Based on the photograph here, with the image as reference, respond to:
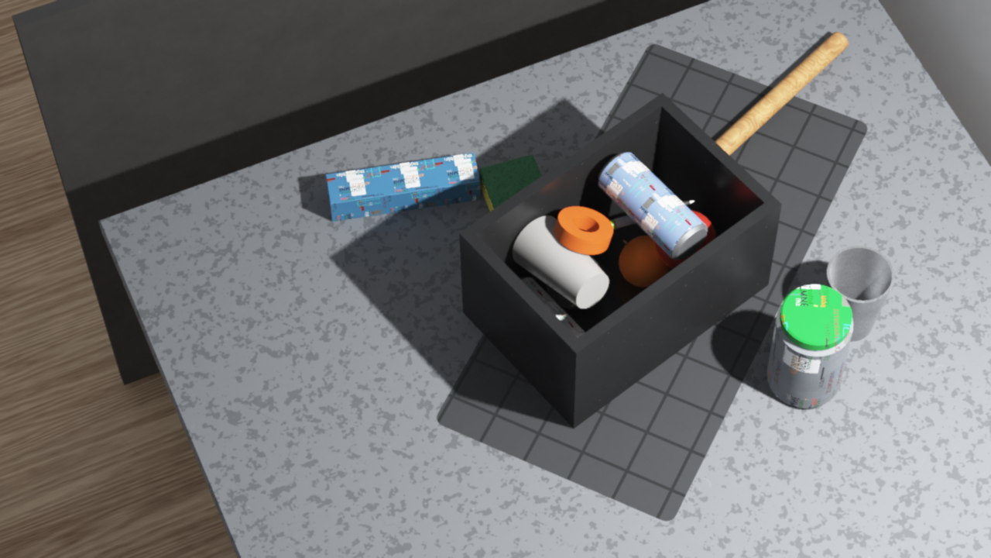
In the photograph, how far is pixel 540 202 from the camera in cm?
261.8

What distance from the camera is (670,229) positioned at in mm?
2578

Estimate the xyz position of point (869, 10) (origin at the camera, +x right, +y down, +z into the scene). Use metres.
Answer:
(0.474, -0.340, 2.940)

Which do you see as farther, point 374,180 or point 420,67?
point 420,67

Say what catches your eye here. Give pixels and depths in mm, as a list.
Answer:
- jar (810, 346): 2523 mm
- can (652, 205): 2592 mm

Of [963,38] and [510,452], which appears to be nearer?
[510,452]

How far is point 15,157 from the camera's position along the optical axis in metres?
3.74

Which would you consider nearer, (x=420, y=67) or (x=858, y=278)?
(x=858, y=278)

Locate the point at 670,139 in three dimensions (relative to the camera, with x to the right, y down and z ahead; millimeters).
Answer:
(202, -162, 2686)

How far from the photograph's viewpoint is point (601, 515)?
257.0 cm

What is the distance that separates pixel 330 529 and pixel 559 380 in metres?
0.30

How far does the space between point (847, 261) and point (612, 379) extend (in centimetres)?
30.3

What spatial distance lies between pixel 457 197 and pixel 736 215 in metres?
0.35

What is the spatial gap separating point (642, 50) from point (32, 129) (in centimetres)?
127.1

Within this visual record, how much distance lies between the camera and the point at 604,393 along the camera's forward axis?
8.580ft

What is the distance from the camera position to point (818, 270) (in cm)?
273.6

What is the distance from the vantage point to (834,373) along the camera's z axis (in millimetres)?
2582

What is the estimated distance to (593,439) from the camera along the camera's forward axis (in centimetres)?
262.0
